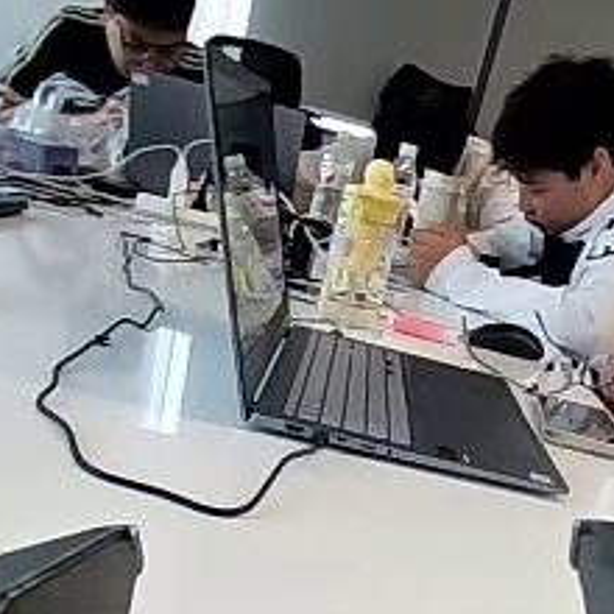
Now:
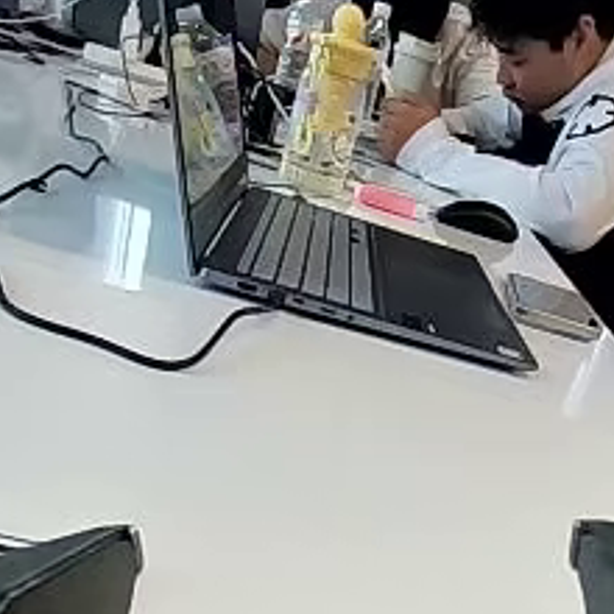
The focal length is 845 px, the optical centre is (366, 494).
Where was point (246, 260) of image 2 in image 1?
[293, 401]
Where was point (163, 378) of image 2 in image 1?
[222, 525]
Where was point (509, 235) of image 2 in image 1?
[535, 354]
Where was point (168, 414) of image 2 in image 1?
[227, 560]
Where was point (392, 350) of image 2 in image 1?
[429, 481]
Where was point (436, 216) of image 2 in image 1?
[467, 339]
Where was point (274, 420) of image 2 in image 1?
[324, 561]
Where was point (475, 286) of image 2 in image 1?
[506, 411]
